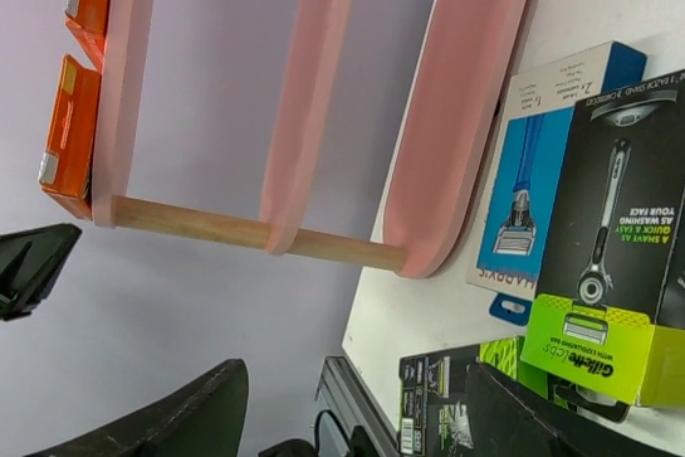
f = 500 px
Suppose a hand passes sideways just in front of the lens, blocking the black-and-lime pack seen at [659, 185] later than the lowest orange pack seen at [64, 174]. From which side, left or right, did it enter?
left
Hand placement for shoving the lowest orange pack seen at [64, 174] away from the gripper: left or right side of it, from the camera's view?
right
